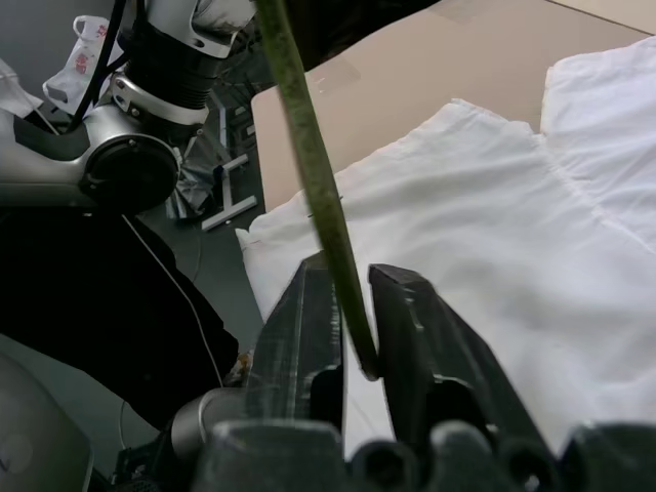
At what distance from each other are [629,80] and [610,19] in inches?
4.48

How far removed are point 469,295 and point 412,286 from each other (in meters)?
0.211

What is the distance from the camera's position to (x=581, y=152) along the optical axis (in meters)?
0.309

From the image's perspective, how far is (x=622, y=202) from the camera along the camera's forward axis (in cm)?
26.4

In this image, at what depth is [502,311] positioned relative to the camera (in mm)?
251

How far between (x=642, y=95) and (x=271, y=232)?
0.327 m

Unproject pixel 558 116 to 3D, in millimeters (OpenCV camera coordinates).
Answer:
(205, -112, 348)

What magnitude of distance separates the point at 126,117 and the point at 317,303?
0.905 ft

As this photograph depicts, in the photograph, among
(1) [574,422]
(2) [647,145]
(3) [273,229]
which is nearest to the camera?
(1) [574,422]

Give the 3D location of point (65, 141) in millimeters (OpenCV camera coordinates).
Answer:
(-183, -74, 286)

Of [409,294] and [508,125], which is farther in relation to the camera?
[508,125]

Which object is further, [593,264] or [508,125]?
[508,125]

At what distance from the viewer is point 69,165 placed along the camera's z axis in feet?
0.926

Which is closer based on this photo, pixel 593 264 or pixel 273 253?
pixel 593 264

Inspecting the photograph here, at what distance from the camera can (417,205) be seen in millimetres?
347

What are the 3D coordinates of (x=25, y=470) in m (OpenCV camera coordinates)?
(-0.163, 0.124, 0.221)

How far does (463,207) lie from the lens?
0.323 metres

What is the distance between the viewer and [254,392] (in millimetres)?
62

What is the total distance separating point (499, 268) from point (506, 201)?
64mm

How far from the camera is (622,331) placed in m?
0.212

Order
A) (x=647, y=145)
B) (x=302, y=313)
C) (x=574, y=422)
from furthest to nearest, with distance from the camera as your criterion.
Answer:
(x=647, y=145) → (x=574, y=422) → (x=302, y=313)

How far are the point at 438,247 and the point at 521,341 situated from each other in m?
0.095

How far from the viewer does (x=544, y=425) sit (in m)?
0.202
